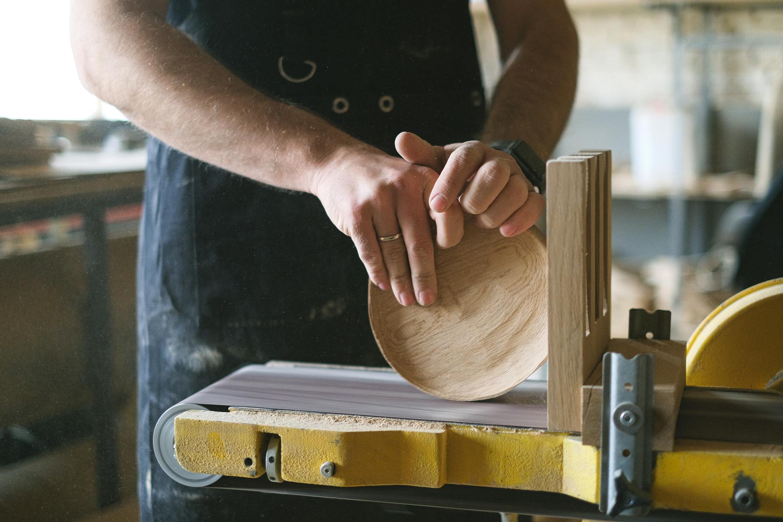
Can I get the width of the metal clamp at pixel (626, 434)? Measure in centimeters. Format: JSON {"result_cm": 4.1}
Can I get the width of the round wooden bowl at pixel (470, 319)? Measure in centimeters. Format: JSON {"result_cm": 18.1}
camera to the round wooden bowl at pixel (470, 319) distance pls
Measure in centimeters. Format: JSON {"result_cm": 109.7}
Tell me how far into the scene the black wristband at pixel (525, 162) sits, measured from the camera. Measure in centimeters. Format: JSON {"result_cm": 113.3}
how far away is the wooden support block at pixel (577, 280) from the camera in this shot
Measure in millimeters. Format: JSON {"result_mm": 958}
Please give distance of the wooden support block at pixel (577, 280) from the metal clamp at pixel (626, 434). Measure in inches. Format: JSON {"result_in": 5.2}
